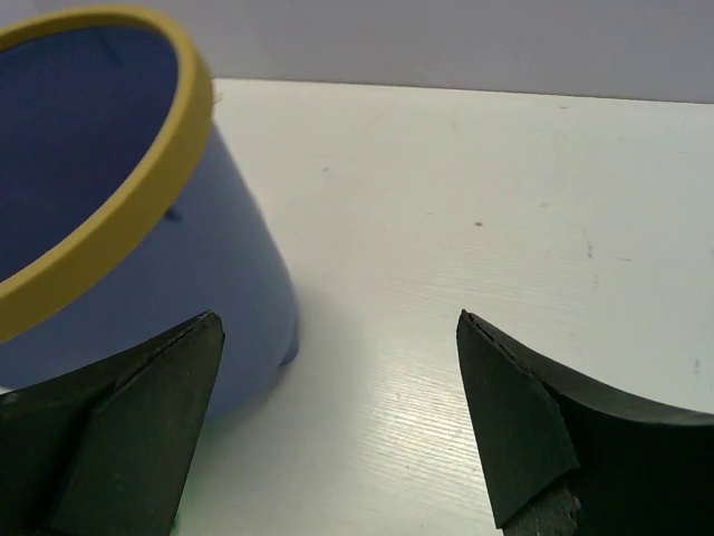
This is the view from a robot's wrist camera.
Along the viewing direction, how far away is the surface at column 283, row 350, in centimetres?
39.9 centimetres

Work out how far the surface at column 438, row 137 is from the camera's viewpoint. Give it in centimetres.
54.7 centimetres

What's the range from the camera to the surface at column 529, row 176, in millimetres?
490 millimetres

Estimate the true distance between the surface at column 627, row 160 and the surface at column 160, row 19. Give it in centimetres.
46.9 centimetres

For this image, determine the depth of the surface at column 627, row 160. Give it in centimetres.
47.5 centimetres

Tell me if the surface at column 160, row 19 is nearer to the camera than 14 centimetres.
no

